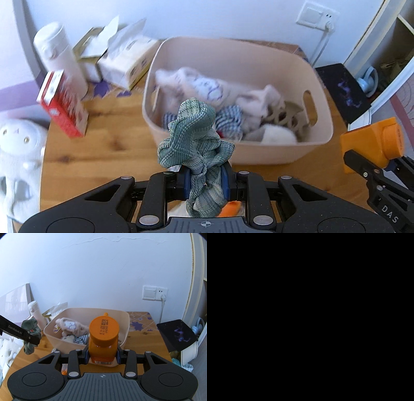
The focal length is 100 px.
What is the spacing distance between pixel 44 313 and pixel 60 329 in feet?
0.87

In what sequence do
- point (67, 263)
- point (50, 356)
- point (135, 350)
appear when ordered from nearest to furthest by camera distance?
point (50, 356), point (135, 350), point (67, 263)

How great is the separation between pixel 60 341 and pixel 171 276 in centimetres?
62.1

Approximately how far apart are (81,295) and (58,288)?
162 mm

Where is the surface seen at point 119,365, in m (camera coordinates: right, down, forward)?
(0.058, 0.143, 0.300)

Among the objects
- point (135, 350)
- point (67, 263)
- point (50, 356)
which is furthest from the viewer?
point (67, 263)

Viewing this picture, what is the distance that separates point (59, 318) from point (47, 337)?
119mm

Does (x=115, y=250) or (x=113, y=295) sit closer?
(x=115, y=250)

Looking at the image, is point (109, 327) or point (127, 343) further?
point (127, 343)

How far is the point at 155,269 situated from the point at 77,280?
455 mm

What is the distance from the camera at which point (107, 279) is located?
0.51 meters

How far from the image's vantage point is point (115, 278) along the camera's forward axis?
49.8 centimetres

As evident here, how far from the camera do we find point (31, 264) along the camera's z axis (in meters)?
0.45

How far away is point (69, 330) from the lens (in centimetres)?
33.8

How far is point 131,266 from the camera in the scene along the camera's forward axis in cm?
43.9

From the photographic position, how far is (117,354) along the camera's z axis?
102mm

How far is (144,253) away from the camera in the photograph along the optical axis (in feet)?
1.23

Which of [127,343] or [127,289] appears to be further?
[127,289]

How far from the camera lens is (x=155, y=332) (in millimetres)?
408

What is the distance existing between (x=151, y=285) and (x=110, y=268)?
0.804ft

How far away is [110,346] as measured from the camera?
0.10 metres

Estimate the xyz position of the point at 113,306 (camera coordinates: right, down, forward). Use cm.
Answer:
(7.2, -9.8, 59.1)

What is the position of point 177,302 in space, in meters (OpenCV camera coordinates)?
(0.494, -0.134, 0.485)
